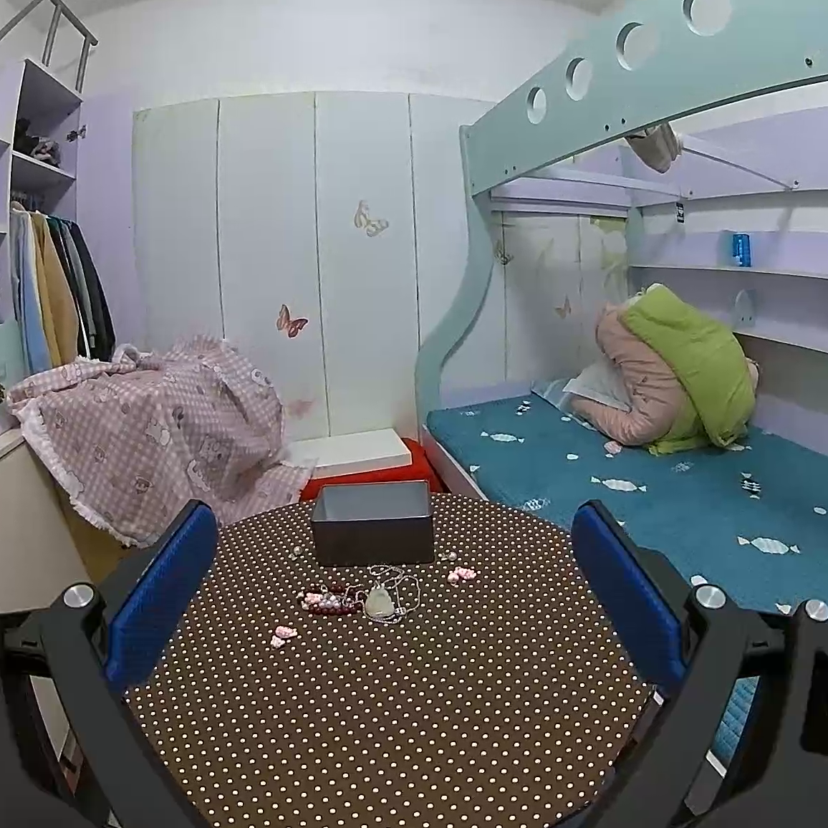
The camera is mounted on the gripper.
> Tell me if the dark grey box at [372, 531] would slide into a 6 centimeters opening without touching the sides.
Nope.
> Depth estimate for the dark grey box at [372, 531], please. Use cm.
Maybe 48.8 centimeters.
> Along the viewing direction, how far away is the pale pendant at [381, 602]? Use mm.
Estimated at 426 millimeters.
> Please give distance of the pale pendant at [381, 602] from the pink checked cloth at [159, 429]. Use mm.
About 763 millimeters.
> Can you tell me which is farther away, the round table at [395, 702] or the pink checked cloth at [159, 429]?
The pink checked cloth is farther.
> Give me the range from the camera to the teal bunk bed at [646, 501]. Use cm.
102.6 centimeters.
